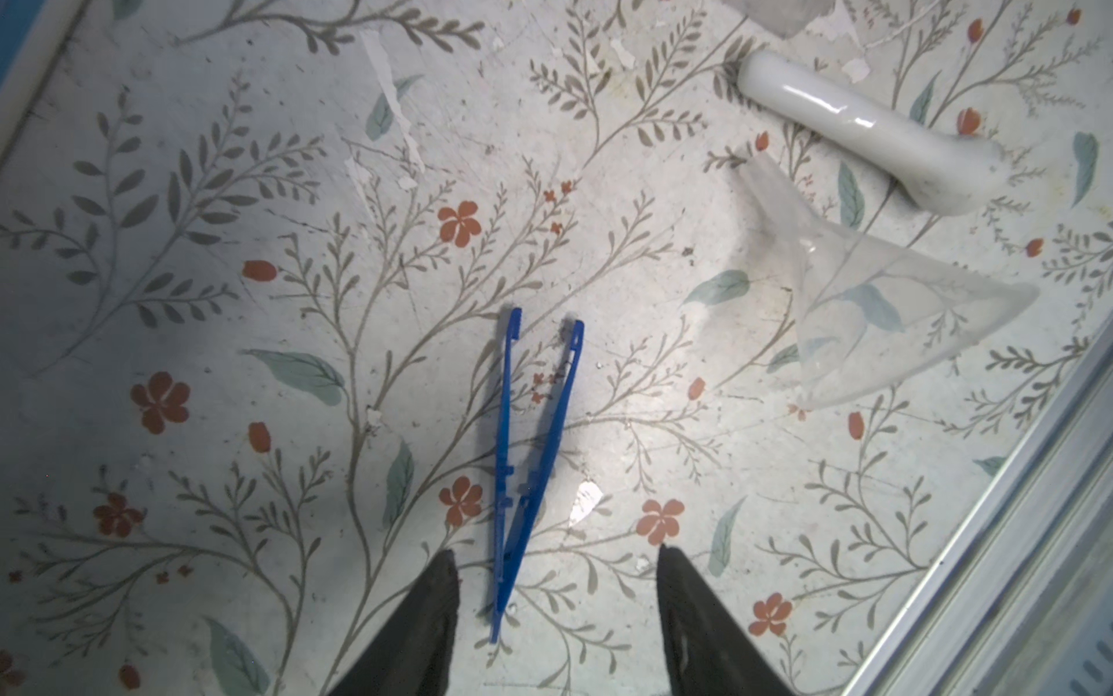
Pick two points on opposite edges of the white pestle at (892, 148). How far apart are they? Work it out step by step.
Real size ≈ 9.4 cm
Endpoints: (737, 85), (999, 191)
Size in the image = √((999 − 737)² + (191 − 85)²) = 283 px
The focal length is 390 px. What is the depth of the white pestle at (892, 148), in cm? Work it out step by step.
Distance from the camera = focal length × real size ÷ size in the image = 390 × 9.4 ÷ 283 = 13.0 cm
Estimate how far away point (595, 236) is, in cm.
13.6
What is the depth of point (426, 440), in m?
0.133
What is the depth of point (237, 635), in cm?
12.9
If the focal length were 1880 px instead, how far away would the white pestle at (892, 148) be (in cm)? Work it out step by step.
Distance from the camera = focal length × real size ÷ size in the image = 1880 × 9.4 ÷ 283 = 62.4 cm
